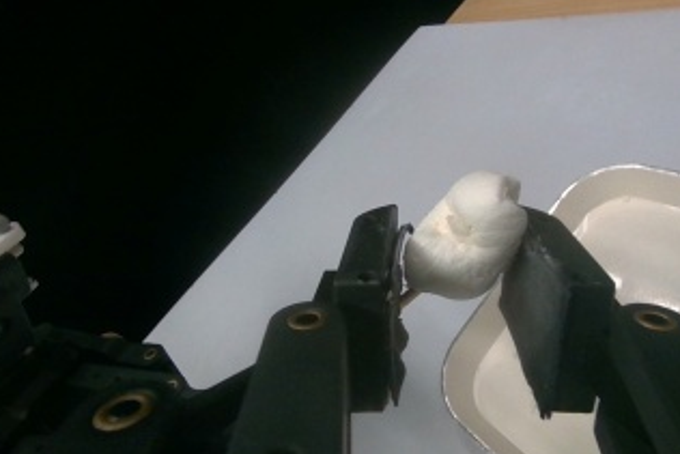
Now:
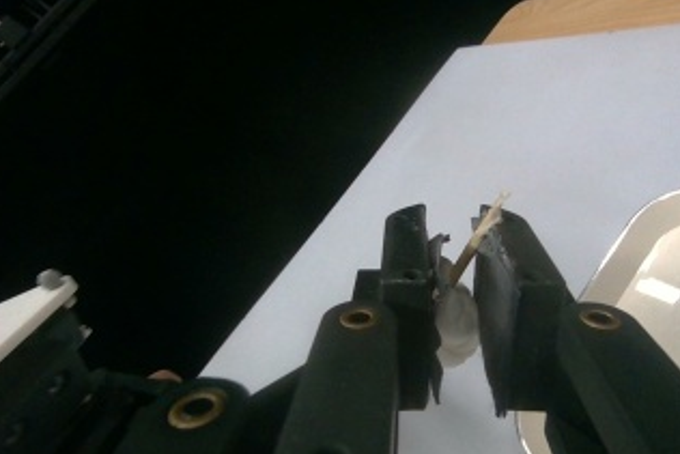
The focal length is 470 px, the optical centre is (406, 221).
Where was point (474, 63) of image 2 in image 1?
[436, 42]
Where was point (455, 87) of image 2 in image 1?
[414, 65]
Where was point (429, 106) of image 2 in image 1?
[388, 83]
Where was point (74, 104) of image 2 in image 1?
[18, 62]
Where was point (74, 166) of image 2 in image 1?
[17, 129]
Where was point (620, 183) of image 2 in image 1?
[560, 162]
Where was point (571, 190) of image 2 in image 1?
[514, 167]
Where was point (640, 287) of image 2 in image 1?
hidden
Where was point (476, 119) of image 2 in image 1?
[432, 97]
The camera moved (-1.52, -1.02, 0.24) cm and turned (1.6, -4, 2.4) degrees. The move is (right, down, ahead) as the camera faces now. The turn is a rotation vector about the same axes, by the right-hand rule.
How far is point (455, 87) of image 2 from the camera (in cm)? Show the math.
Same point in image 1: (414, 65)
Lens distortion: small
Corrected for the turn = (414, 65) rotated by (-1.6, 4, -2.4) degrees = (440, 78)
Disparity in x = 440 − 455 = -15 px
Pixels from centre = 440 − 406 = 34 px
Depth = (focal length × move right − pixels from centre × move ahead) ÷ disparity = (470 × (-1.52) − 34 × 0.24) ÷ (-15) = (-714.4 − 8.16) ÷ (-15) = -722.56 ÷ (-15) = 48.2 cm
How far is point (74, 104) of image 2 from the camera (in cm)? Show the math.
Same point in image 1: (18, 62)
Lens distortion: small
Corrected for the turn = (18, 62) rotated by (-1.6, 4, -2.4) degrees = (68, 99)
Disparity in x = 68 − 74 = -6 px, too small to triangulate
Depth by eye ≈ 88.8 cm
